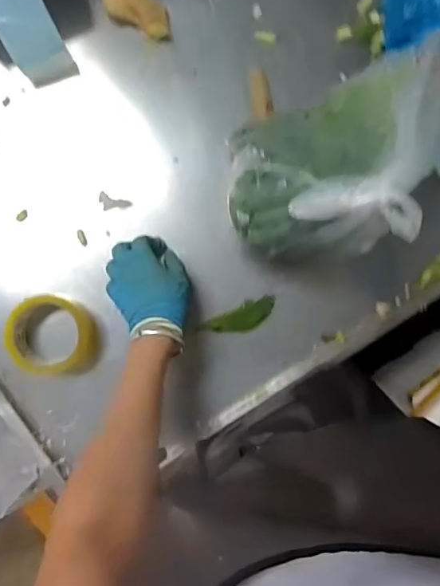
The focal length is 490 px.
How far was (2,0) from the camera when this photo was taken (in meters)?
0.570

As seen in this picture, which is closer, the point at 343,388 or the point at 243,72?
the point at 343,388

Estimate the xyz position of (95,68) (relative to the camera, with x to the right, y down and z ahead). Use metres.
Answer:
(-0.161, -0.290, 0.663)

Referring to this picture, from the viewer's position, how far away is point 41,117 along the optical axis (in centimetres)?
66.1

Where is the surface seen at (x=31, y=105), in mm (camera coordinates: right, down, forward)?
(-242, -240, 658)

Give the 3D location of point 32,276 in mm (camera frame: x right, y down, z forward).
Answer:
(-246, -21, 661)

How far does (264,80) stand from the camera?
2.167 ft

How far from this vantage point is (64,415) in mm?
673

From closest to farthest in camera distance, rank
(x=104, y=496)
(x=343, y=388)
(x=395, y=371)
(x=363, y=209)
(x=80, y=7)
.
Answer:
(x=104, y=496) → (x=363, y=209) → (x=343, y=388) → (x=80, y=7) → (x=395, y=371)

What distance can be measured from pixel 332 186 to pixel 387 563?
0.343m

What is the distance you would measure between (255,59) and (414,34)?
20.2 centimetres

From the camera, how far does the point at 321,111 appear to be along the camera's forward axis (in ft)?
1.966

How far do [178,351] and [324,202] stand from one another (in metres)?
0.220

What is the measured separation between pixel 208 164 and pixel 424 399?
0.556m

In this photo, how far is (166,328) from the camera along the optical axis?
542 mm

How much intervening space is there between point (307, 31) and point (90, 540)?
2.131 ft

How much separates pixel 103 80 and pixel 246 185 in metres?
0.266

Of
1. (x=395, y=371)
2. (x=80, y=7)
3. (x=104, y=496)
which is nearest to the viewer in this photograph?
(x=104, y=496)

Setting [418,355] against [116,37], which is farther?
[418,355]

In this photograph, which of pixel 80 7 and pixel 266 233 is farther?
pixel 80 7

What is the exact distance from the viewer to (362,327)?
67.2 cm

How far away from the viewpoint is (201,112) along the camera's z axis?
663 mm

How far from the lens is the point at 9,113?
2.147 feet
